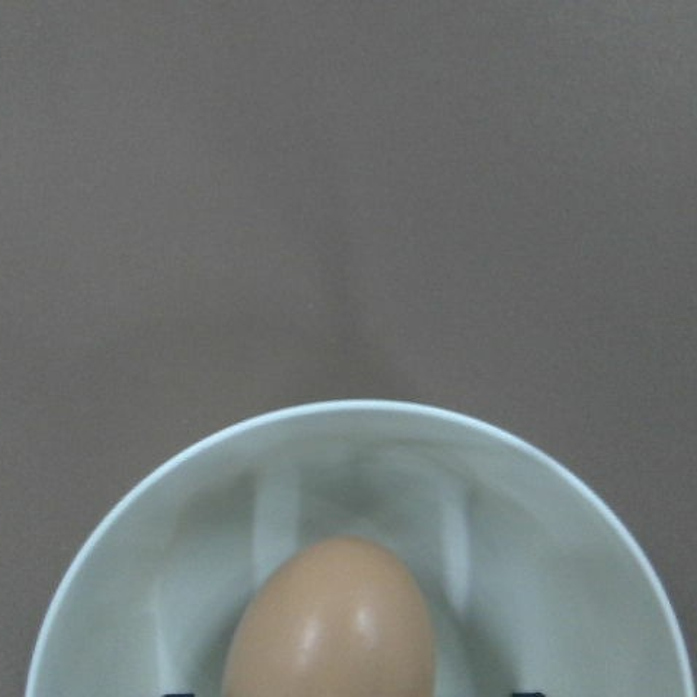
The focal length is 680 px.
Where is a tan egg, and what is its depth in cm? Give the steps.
Pixel: (331, 617)
Edges: (243, 617), (429, 617)
Apparent span = 429 − 243 = 186 px
True span ≈ 3.9 cm
Distance = focal length × true span ÷ apparent span = 680 × 3.9 ÷ 186 = 14.3 cm
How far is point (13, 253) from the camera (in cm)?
17.0
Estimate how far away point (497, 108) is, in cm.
17.2
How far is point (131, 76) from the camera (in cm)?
17.2
